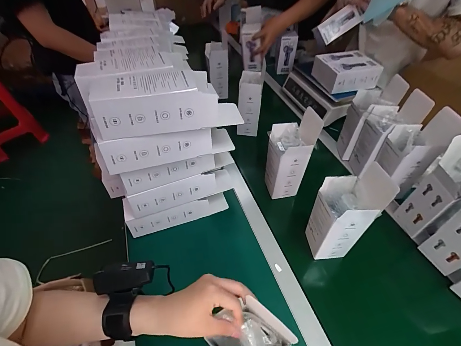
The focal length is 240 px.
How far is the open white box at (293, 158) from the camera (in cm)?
61.6
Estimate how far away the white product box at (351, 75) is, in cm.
81.7
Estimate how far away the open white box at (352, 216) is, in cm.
49.1
